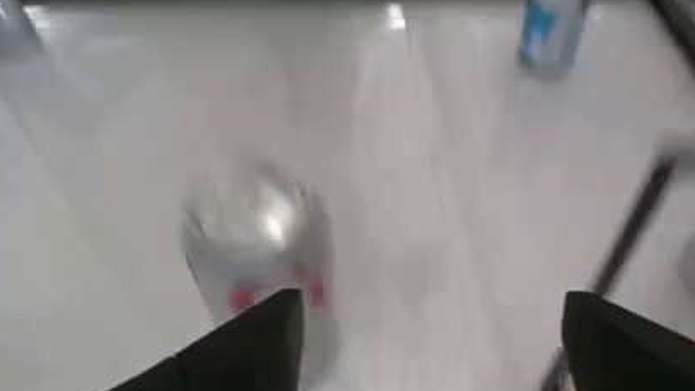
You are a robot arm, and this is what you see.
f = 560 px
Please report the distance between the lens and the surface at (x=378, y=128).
45.2 centimetres
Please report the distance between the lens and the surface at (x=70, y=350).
32.9 centimetres
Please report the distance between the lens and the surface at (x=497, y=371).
30.9 centimetres
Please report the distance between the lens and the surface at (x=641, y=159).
41.9 centimetres
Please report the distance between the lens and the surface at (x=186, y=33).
55.1 centimetres
